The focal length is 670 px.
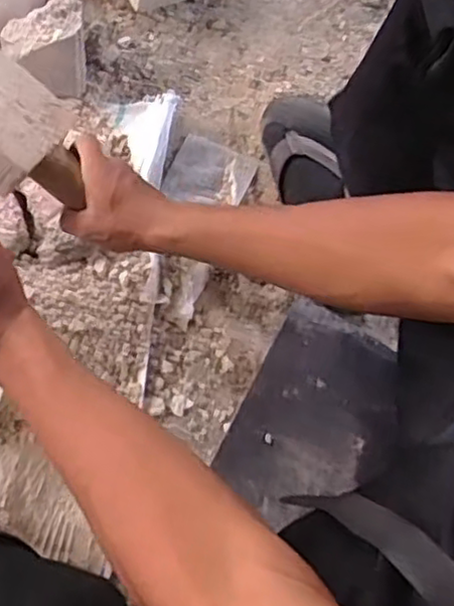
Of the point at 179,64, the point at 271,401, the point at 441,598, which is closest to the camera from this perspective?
the point at 441,598

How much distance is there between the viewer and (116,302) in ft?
2.432

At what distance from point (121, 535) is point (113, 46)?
2.254ft

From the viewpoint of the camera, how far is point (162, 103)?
31.91 inches

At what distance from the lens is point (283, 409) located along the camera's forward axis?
63.8 centimetres

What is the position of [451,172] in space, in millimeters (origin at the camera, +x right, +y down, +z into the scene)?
(151, -92, 481)

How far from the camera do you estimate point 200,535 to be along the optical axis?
0.368 meters

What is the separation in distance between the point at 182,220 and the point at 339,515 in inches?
9.49

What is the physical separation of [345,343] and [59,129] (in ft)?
1.090

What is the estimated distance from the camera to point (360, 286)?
1.610ft

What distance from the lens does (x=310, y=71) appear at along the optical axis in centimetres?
89.1

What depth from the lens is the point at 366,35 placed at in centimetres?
92.0

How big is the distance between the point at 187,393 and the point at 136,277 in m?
0.135

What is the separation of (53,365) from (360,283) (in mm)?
219

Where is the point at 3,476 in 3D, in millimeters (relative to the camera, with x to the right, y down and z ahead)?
(-220, 166, 672)

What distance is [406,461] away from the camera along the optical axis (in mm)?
507

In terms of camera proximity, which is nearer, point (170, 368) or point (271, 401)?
point (271, 401)

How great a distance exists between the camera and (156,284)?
2.516 ft

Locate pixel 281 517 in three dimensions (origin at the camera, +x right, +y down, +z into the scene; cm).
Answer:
(3.9, 17.0, 61.9)

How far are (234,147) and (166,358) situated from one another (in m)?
0.279

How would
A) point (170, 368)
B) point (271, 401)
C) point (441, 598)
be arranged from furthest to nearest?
point (170, 368) > point (271, 401) > point (441, 598)

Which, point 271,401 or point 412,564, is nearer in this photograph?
point 412,564
